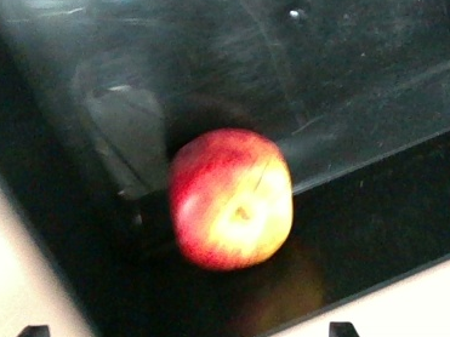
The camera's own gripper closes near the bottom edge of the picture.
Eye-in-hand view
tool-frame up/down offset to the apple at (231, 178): Up: 4 centimetres.
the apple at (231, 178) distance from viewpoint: 24 centimetres.
